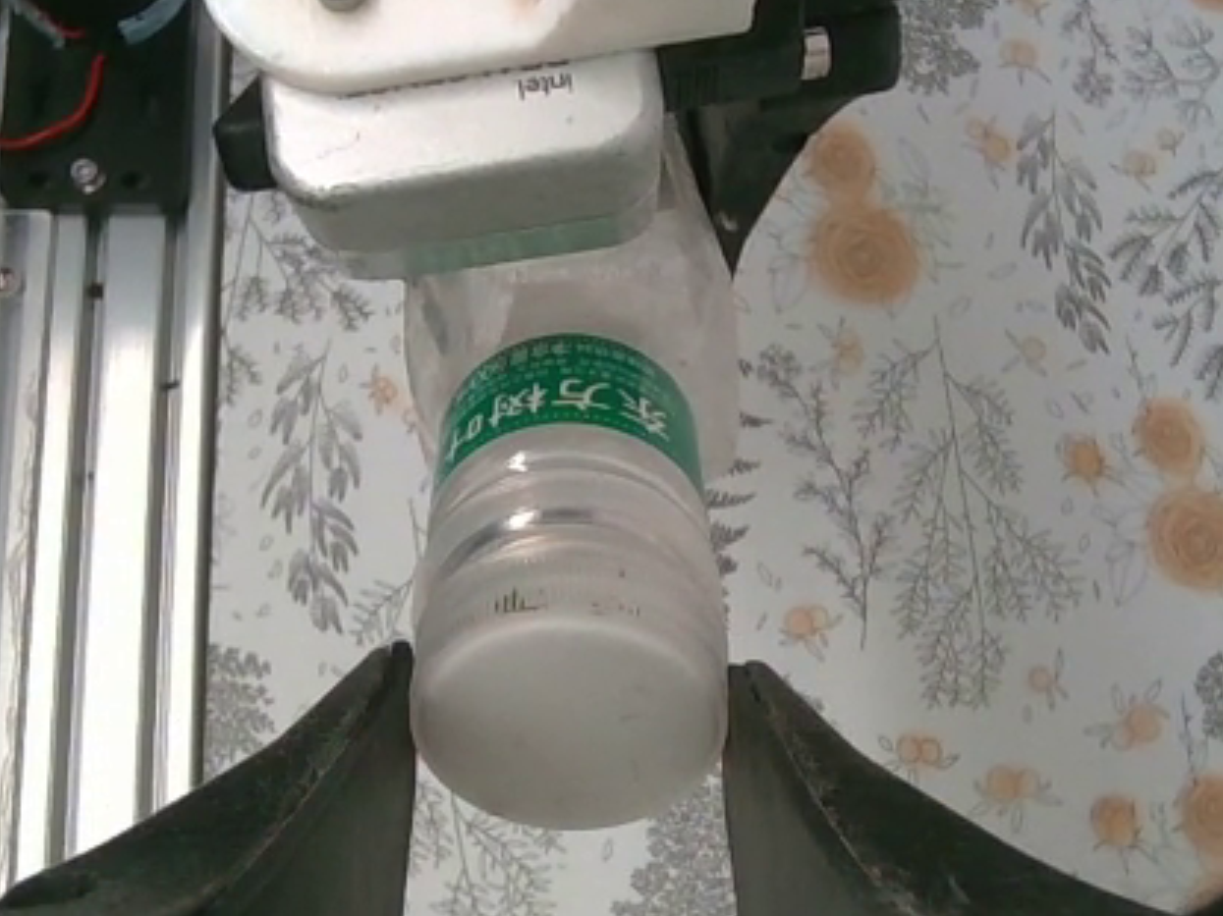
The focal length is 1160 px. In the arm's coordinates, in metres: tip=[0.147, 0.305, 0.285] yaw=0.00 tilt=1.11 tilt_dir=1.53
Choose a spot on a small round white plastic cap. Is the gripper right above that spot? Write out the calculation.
Small round white plastic cap: pixel (558, 717)
Going straight down, the gripper lands at: (572, 683)
Gap right in the image ≈ -0.002 m
Gap up in the image ≈ -0.005 m
Image right, in the arm's axes = (cos(yaw), sin(yaw)) = (cos(0.00), sin(0.00)) = (1.000, 0.000)
Image up, in the arm's axes = (-sin(yaw), cos(yaw)) = (0.000, 1.000)
Move = gap right * image right + gap up * image up = -0.002 * (1.000, 0.000) + (-0.005) * (0.000, 1.000) = (-0.002, -0.005) m
Goal = tip + move = (0.147, 0.305) + (-0.002, -0.005) = (0.145, 0.300) m
Distance to move = sqrt((-0.002)^2 + (-0.005)^2) = 0.005 m
Lined up (within 0.02 m)? 0.005 < 0.02, so yes
